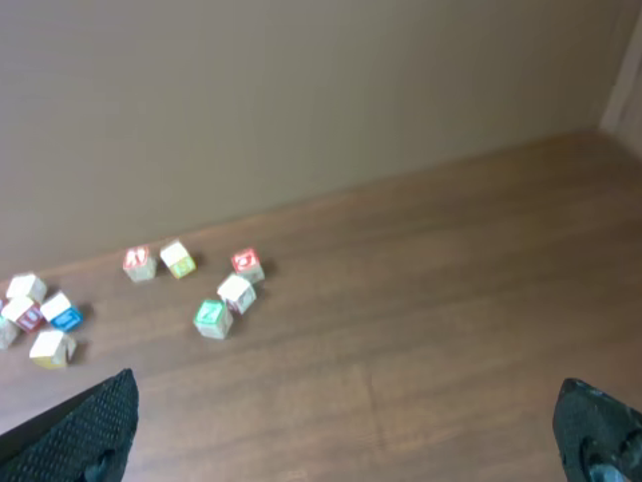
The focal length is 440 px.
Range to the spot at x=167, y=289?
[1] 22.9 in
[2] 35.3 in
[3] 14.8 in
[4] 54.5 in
1
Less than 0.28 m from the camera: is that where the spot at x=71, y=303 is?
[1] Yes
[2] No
2
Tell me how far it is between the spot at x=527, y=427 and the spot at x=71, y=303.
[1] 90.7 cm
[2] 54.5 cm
2
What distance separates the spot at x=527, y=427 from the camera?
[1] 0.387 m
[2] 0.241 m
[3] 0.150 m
1
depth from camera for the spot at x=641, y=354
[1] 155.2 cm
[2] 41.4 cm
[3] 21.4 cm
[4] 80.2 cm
2
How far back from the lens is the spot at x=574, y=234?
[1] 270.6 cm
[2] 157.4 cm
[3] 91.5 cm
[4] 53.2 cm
4
